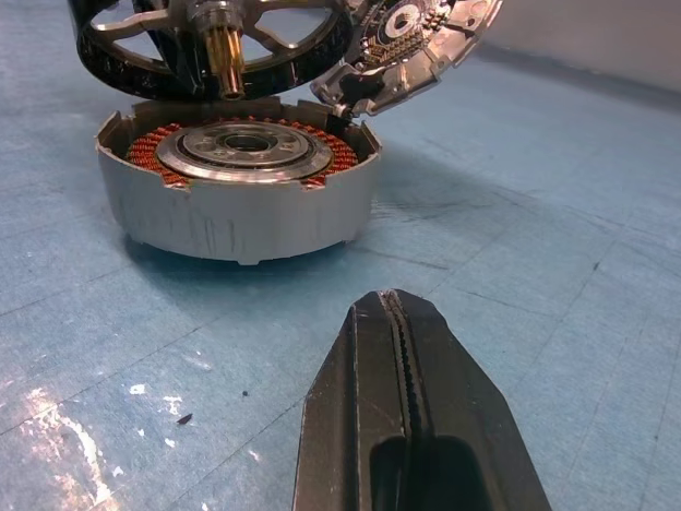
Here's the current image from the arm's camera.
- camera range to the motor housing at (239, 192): 0.12 meters
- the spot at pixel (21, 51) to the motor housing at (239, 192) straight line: 0.32 meters
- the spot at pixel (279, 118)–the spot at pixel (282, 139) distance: 0.03 meters
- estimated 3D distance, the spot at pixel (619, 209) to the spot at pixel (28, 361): 0.25 meters
